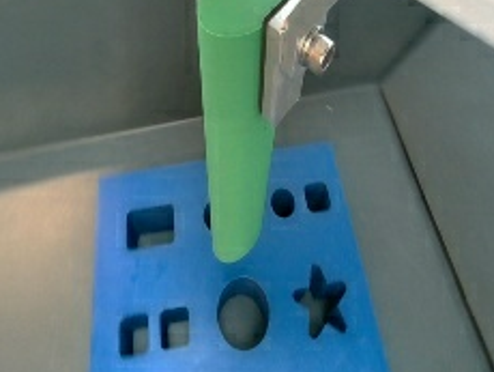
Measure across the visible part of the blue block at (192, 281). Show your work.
True span ~ 23.0 cm
Edge pixels: (95, 281), (366, 281)
Apparent span = 366 - 95 = 271 px
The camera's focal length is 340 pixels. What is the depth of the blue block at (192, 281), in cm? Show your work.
Distance = focal length * true span / apparent span = 340 * 23.0 / 271 = 28.9 cm
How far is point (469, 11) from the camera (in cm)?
6.7
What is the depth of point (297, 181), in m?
0.321
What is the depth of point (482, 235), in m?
0.320
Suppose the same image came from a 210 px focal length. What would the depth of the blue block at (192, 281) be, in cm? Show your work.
Distance = focal length * true span / apparent span = 210 * 23.0 / 271 = 17.8 cm
